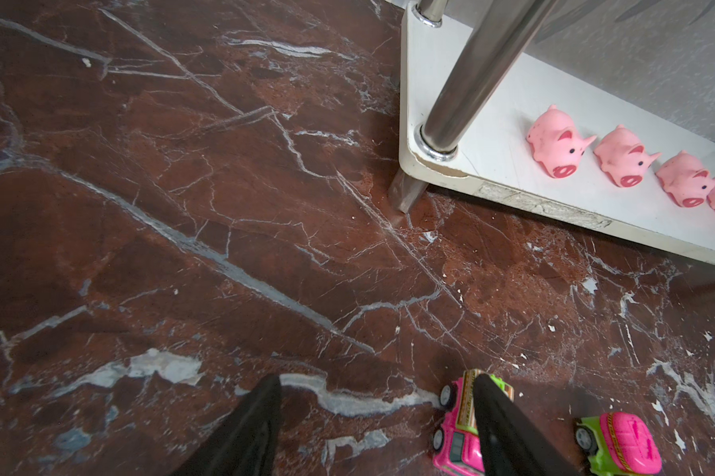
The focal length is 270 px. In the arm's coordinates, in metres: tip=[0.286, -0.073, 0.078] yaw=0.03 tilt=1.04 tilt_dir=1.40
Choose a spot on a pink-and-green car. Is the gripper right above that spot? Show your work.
Pink-and-green car: pixel (614, 438)
Going straight down, the gripper lands at: (337, 399)
Offset right in the picture ~ 0.170 m
Offset up in the picture ~ -0.021 m
Picture right, in the arm's axes = (cos(yaw), sin(yaw)) = (cos(0.03), sin(0.03)) = (1.000, 0.030)
Picture up, in the arm's axes = (-sin(yaw), cos(yaw)) = (-0.030, 1.000)
Move = offset right * picture right + offset up * picture up = 0.170 * (1.000, 0.030) + (-0.021) * (-0.030, 1.000) = (0.171, -0.016) m
Target = tip + move = (0.286, -0.073) + (0.171, -0.016) = (0.457, -0.089) m
Distance to move = sqrt(0.171**2 + (-0.016)**2) = 0.172 m
Lined up (within 0.02 m)? 0.172 >= 0.02, so no
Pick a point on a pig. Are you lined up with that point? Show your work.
Pig: pixel (558, 146)
Going straight down, the gripper lands at: (337, 399)
Offset right in the picture ~ 0.127 m
Offset up in the picture ~ 0.140 m
Picture right, in the arm's axes = (cos(yaw), sin(yaw)) = (cos(0.03), sin(0.03)) = (1.000, 0.030)
Picture up, in the arm's axes = (-sin(yaw), cos(yaw)) = (-0.030, 1.000)
Move = offset right * picture right + offset up * picture up = 0.127 * (1.000, 0.030) + 0.140 * (-0.030, 1.000) = (0.123, 0.144) m
Target = tip + move = (0.286, -0.073) + (0.123, 0.144) = (0.409, 0.071) m
Distance to move = sqrt(0.123**2 + 0.144**2) = 0.189 m
Lined up (within 0.02 m)? 0.189 >= 0.02, so no
